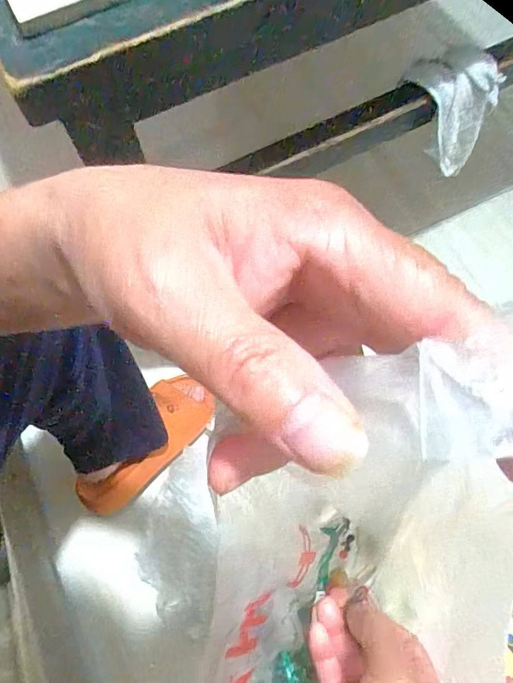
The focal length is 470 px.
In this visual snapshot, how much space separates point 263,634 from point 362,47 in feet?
1.60

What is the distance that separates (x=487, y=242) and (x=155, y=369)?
70.3 centimetres

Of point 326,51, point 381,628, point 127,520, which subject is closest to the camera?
point 381,628

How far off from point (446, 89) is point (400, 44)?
0.08 metres

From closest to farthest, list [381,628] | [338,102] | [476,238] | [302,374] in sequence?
1. [302,374]
2. [381,628]
3. [338,102]
4. [476,238]

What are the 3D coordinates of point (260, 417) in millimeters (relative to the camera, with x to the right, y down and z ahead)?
(1, 16, 96)

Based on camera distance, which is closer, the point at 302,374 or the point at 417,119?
the point at 302,374

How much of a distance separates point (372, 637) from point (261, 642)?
0.249 feet

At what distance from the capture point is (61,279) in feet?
0.49

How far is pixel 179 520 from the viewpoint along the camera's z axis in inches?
26.60

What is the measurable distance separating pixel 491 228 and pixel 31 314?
952 mm

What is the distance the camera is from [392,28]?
0.42 meters

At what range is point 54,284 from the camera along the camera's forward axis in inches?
6.07

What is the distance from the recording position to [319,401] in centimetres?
9.5

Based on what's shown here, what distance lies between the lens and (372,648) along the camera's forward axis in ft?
0.86

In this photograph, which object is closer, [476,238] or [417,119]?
[417,119]

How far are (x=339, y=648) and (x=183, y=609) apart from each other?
0.36 metres

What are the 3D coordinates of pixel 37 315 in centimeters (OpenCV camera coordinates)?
(-8.6, -1.0, 18.4)

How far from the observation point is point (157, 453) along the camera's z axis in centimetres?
67.5

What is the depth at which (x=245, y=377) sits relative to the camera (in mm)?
96

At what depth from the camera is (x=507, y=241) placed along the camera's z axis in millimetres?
955

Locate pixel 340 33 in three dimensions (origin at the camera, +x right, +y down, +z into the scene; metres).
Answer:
(0.071, -0.260, 0.404)

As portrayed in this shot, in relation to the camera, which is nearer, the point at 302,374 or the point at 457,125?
the point at 302,374
